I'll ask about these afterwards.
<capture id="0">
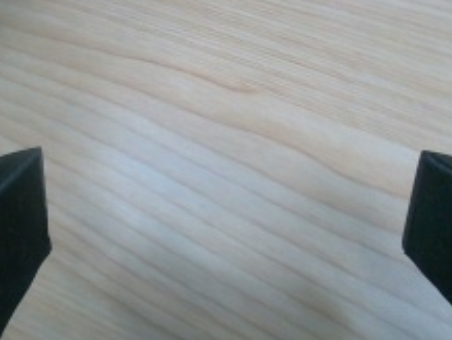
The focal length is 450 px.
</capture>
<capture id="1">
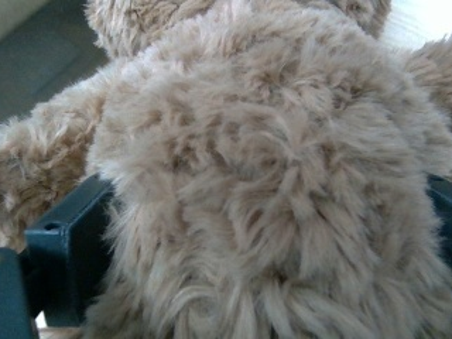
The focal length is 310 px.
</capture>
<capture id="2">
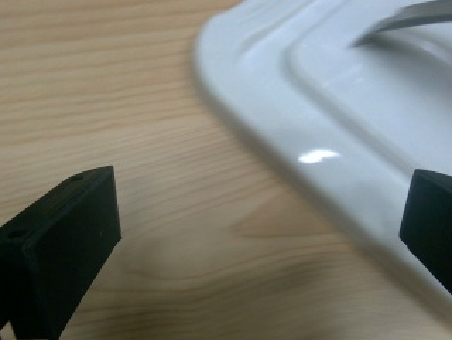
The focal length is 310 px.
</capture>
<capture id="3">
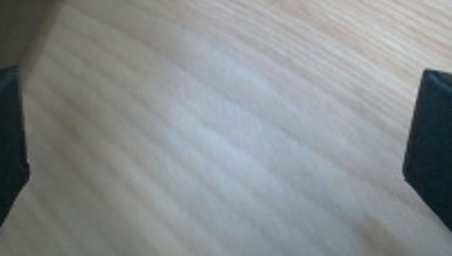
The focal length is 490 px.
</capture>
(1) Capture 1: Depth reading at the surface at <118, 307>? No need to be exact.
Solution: Approx. 0.07 metres
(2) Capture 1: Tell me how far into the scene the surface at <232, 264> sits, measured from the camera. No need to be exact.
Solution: Approx. 0.06 metres
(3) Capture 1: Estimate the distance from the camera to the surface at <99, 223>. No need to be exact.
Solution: Approx. 0.07 metres
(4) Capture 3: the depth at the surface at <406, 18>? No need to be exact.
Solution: Approx. 0.15 metres
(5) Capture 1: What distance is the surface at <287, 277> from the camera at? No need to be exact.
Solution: Approx. 0.06 metres
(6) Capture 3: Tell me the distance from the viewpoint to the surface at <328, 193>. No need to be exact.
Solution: Approx. 0.13 metres
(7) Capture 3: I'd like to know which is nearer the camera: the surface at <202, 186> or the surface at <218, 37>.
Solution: The surface at <202, 186>
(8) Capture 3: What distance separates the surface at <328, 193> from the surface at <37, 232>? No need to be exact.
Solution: Approx. 0.07 metres
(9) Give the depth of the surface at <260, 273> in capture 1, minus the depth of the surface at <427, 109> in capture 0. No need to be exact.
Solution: -0.10 metres
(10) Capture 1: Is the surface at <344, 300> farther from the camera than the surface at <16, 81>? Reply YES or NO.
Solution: NO
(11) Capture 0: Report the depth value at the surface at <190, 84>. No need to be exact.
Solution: Approx. 0.16 metres
